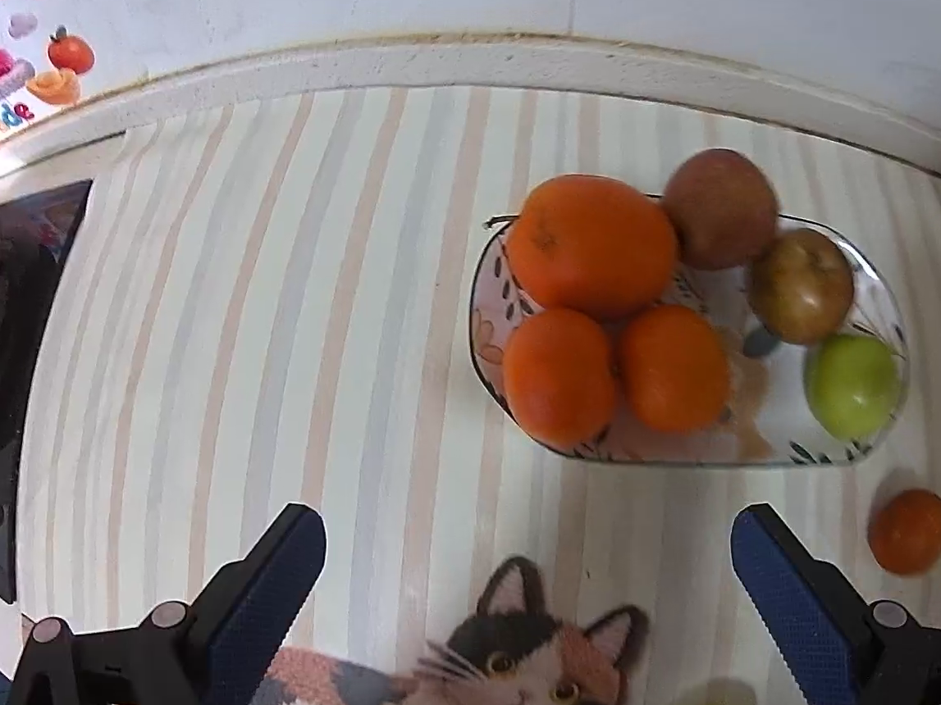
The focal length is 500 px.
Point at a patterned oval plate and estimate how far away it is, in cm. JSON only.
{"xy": [765, 427], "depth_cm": 26.5}
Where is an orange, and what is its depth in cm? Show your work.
Position in the image: (592, 246)
Endpoints: (512, 227), (674, 265)
Apparent size = √((674 - 512)² + (265 - 227)²) = 166 px
Physical size ≈ 8.0 cm
Depth = focal length · physical size / apparent size = 500 · 8.0 / 166 = 24.1 cm
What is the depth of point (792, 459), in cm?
24.3
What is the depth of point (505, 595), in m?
0.25
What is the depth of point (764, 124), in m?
0.34
